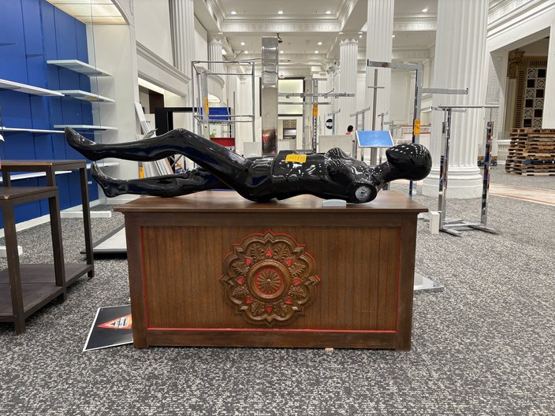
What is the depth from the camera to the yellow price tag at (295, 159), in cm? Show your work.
Edge pixels: (285, 158), (306, 159)
Physical size across the view ≈ 9.8 cm
Size in pixels = √((306 - 285)² + (159 - 158)²) = 21 px
Focal length ≈ 390 px
Distance = focal length × physical size / size in pixels = 390 × 9.8 / 21 = 182.0 cm
